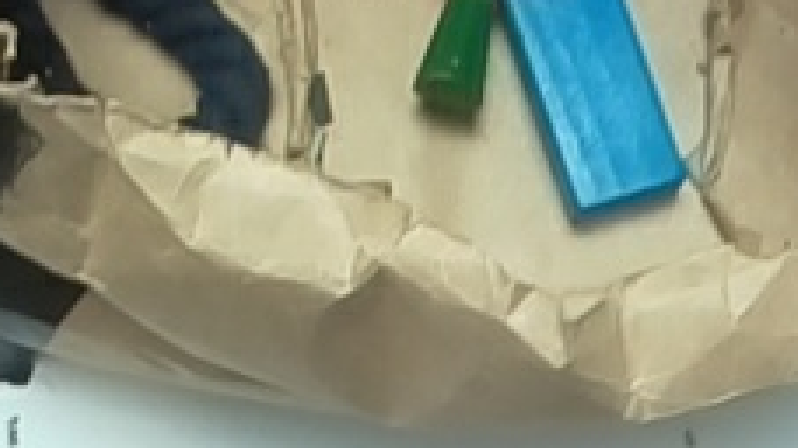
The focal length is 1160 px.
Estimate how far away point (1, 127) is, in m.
0.182
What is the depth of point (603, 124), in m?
0.284
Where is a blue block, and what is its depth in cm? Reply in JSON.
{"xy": [579, 47], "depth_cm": 28.6}
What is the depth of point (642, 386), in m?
0.188
